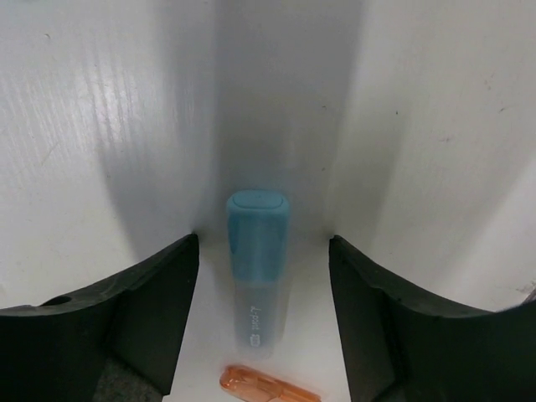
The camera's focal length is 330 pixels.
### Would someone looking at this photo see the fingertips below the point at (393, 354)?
no

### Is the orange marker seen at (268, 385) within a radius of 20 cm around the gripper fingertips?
yes

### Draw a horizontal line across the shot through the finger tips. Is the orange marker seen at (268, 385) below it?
yes

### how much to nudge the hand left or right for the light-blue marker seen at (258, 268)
left 0.1 cm

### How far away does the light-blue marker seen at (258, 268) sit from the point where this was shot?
about 13.7 cm

